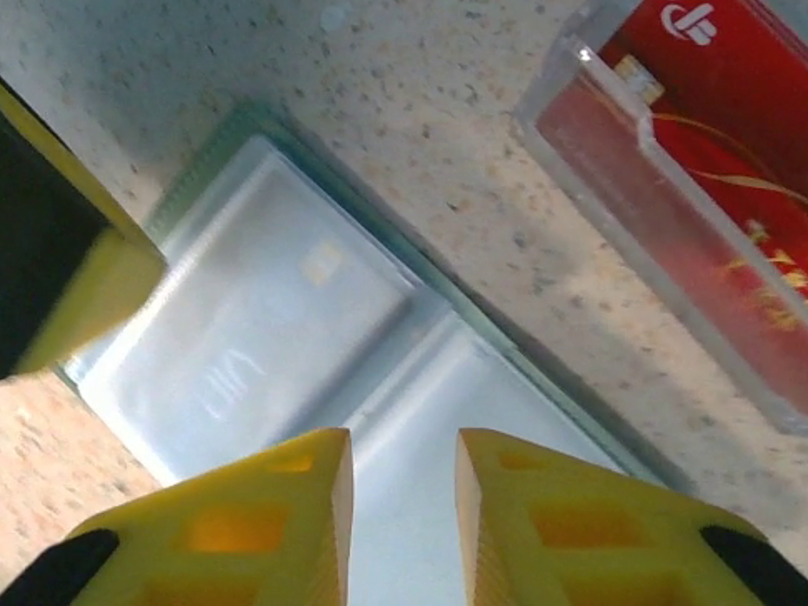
[request] What's the approach-axis offset to the shiny red card located at (767,230) from the fingertips, in mm? A rough figure will do. Number only.
[reply] 49
[request] The shiny red card located at (767,230) is on the left or the right of the end effector?
[reply] right
[request] Homework: in the wrist camera image, how far above or below the gripper axis is the shiny red card located at (767,230), in mm? A rough figure will do. Number only. Use signs: + is down.
[reply] -12
